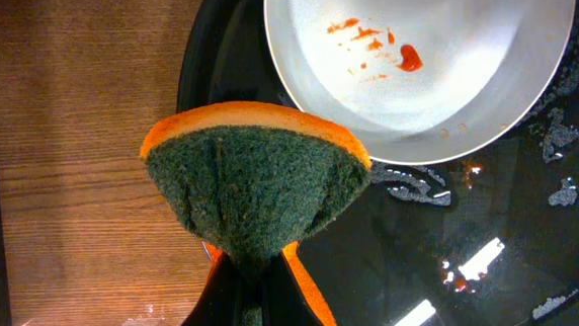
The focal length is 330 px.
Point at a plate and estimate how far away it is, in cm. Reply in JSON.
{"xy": [438, 53], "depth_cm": 21.4}
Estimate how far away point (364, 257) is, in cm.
23.0
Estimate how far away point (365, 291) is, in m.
0.233
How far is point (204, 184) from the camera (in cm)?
7.7
